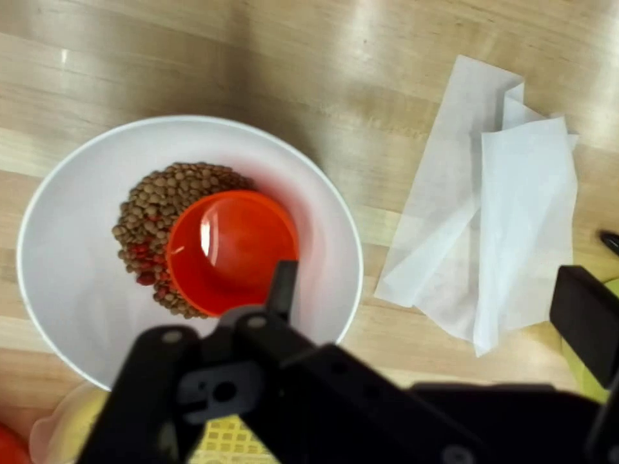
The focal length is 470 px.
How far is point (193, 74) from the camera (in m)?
0.277
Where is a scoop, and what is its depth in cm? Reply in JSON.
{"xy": [233, 248], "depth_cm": 30.7}
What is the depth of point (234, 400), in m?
0.115
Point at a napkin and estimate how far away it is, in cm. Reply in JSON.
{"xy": [526, 225], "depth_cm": 33.9}
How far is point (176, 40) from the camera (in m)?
0.269
